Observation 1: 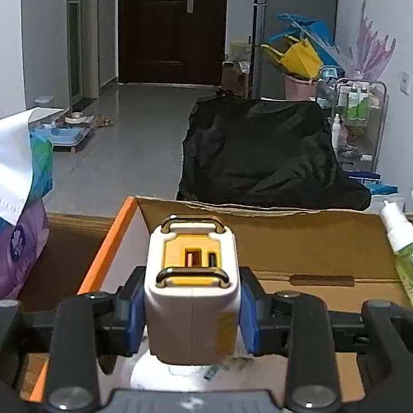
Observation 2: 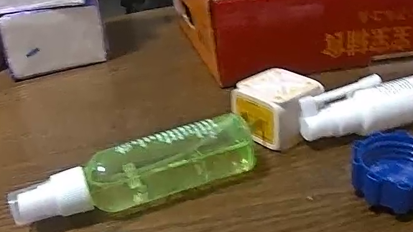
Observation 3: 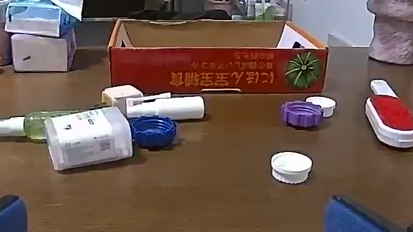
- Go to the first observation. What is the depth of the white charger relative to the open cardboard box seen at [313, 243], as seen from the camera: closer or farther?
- closer
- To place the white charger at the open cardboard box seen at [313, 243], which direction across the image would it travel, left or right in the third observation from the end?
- right
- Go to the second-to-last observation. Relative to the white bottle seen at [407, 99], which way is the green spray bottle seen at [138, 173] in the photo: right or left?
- left
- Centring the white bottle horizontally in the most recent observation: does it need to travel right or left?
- right
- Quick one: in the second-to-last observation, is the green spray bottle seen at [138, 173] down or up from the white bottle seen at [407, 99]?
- down
